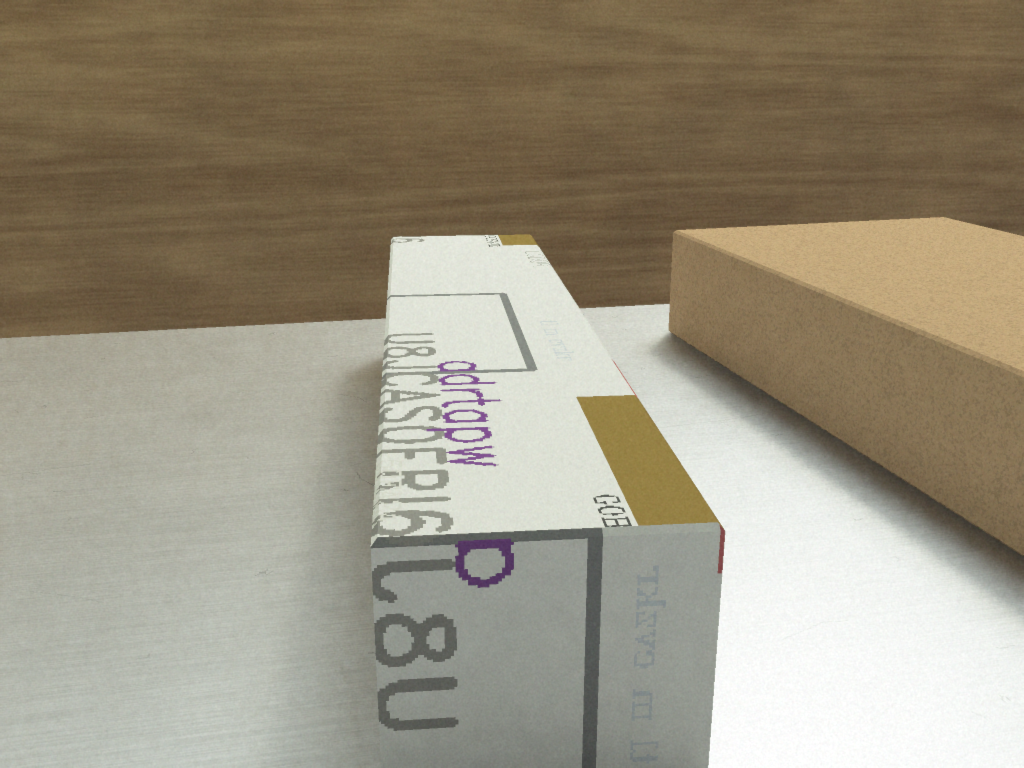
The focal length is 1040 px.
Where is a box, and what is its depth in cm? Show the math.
Pixel: (529, 532)
Edge pixels: (374, 501), (705, 501)
Size in the image = 705 - 374 = 331 px
Real size: about 4.2 cm
Depth = focal length * real size / size in the image = 1040 * 4.2 / 331 = 13.2 cm
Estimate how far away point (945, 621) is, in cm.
17.1
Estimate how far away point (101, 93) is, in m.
0.547
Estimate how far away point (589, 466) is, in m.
0.141
